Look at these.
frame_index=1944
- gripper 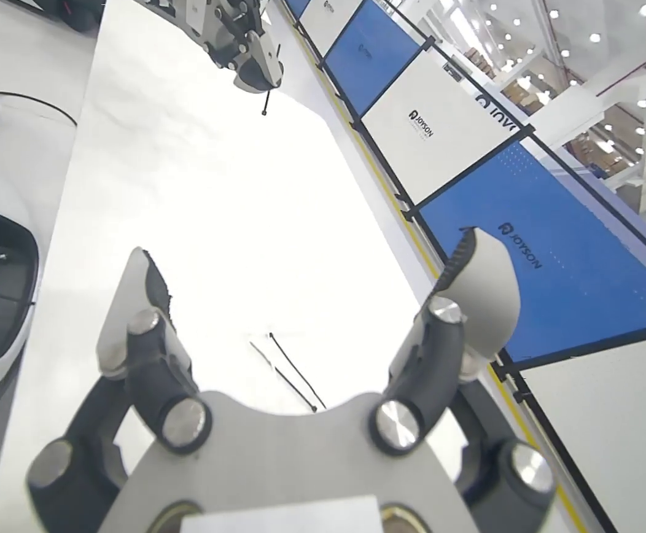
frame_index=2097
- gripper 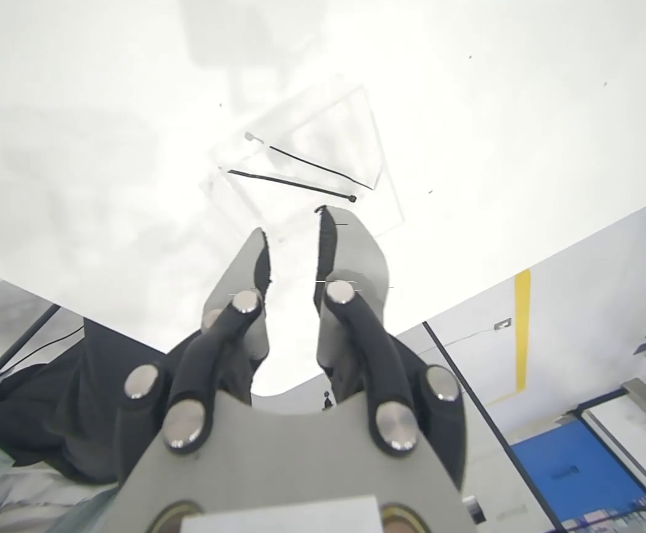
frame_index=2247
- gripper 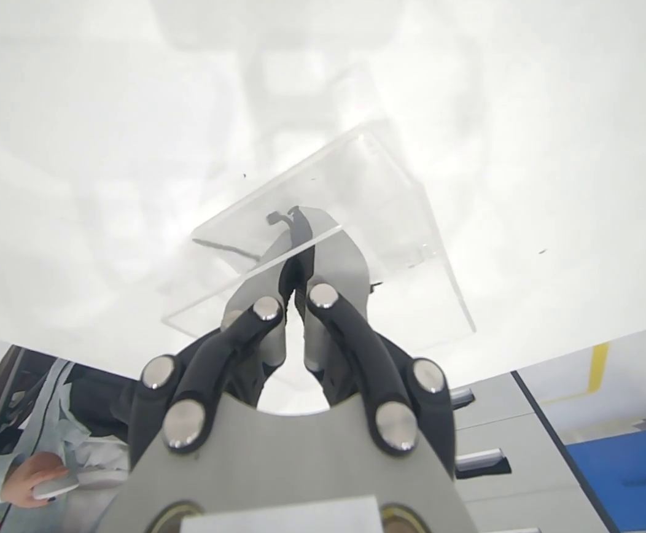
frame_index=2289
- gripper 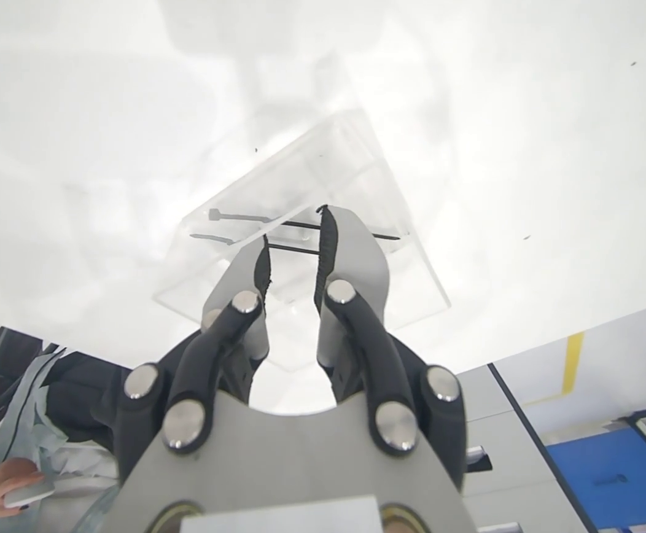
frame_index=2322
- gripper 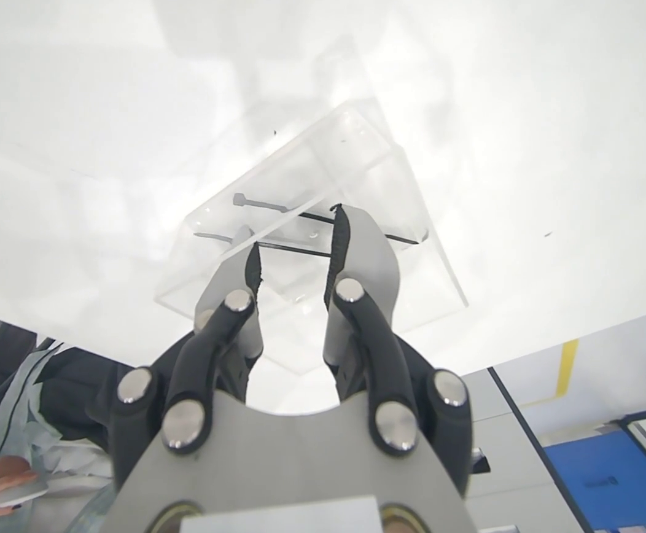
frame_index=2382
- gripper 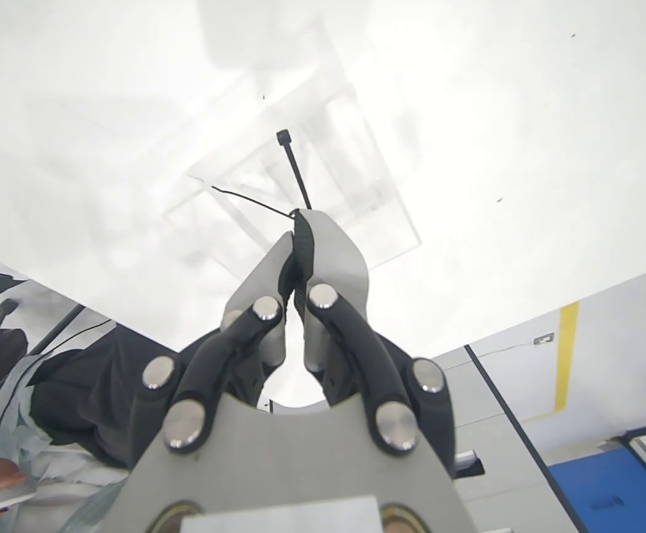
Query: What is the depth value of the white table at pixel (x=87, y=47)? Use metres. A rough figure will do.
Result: 0.1 meters
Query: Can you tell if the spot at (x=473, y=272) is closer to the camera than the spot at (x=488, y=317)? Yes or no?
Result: yes
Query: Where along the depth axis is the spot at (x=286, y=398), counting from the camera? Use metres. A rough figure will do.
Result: 0.3 meters
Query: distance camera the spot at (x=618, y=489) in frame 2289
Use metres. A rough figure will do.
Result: 3.0 meters
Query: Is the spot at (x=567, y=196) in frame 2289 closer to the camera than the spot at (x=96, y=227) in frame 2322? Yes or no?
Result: no
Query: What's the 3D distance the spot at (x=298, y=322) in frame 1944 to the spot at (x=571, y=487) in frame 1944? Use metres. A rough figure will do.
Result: 2.6 meters
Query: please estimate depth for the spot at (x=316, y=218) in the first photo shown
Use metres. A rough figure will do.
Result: 0.5 meters
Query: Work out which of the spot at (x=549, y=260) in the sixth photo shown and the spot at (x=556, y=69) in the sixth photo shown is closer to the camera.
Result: the spot at (x=556, y=69) in the sixth photo shown
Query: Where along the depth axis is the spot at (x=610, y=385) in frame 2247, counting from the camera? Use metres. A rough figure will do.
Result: 2.6 meters
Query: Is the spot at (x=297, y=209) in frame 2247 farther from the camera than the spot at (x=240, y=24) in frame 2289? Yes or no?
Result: yes
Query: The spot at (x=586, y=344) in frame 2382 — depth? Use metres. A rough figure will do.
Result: 2.0 meters
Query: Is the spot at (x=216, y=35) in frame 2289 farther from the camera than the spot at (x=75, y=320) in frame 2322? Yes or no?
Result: no
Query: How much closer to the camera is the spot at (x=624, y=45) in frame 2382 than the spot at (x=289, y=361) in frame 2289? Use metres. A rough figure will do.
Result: 0.1 meters
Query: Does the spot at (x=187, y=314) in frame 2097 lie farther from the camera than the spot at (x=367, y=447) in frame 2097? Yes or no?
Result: yes
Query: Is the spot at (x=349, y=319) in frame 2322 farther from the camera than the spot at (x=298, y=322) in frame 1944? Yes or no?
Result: no
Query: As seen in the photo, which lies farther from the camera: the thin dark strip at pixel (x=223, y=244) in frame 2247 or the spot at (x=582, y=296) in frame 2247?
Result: the spot at (x=582, y=296) in frame 2247
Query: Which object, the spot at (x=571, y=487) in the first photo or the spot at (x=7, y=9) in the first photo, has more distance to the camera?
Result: the spot at (x=571, y=487) in the first photo
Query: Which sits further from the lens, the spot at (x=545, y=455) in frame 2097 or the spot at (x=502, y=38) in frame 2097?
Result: the spot at (x=545, y=455) in frame 2097
